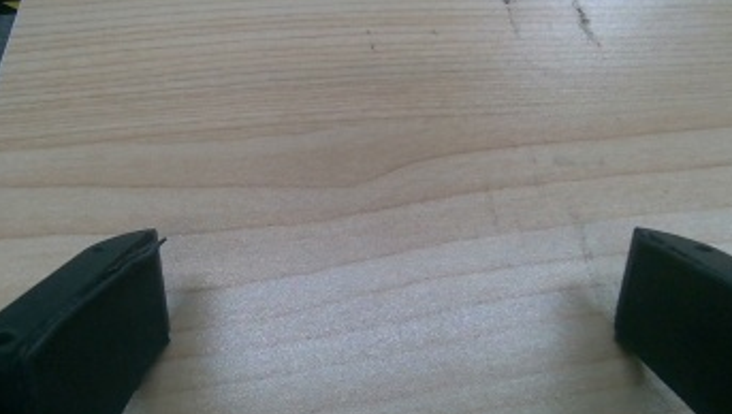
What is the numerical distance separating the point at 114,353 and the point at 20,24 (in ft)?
0.414

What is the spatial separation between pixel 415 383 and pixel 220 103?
0.088 meters

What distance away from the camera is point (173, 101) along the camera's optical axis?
0.417ft

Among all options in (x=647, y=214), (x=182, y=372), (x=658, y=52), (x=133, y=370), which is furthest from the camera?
(x=658, y=52)

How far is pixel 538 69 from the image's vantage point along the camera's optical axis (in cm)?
13.7

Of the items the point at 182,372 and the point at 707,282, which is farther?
the point at 182,372

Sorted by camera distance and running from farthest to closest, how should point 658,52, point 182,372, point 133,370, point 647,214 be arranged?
1. point 658,52
2. point 647,214
3. point 182,372
4. point 133,370

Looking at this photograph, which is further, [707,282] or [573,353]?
[573,353]

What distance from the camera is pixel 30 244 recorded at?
107 mm

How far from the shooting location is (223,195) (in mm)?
116

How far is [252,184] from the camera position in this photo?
0.117 meters

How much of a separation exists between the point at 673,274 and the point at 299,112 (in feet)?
0.303

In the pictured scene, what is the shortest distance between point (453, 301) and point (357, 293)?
22 millimetres

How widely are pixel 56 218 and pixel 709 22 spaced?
194mm

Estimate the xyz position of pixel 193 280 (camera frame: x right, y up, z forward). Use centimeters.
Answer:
(-4.0, -1.7, 10.5)

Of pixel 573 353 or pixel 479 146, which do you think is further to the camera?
pixel 479 146

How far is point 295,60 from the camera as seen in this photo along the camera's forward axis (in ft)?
0.444

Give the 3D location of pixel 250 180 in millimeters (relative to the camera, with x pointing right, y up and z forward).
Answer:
(-30, 7, 118)

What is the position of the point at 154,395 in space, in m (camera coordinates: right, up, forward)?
(-0.044, -0.040, 0.094)

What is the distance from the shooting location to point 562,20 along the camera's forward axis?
0.478ft

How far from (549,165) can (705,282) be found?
0.055 metres

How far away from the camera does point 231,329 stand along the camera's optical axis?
0.101 metres

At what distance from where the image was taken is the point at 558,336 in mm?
104
